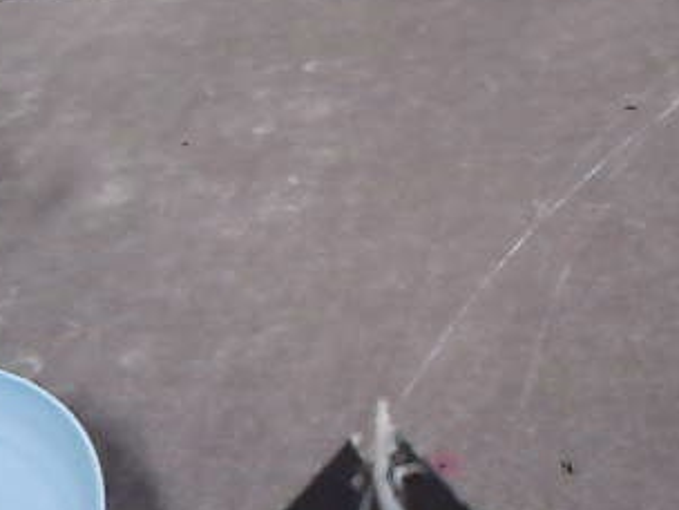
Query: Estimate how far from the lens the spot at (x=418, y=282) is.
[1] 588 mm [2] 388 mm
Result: 2
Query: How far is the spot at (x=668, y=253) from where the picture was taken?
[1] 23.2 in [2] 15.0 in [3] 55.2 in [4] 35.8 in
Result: 2
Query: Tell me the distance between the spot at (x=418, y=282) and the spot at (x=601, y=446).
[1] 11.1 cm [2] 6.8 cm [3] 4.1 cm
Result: 1
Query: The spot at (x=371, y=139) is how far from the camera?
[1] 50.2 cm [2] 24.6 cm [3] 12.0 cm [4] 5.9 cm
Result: 1
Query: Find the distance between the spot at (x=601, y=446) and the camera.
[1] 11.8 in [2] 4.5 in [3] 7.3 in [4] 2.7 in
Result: 1
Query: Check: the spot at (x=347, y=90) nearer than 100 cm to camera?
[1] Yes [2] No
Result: 1
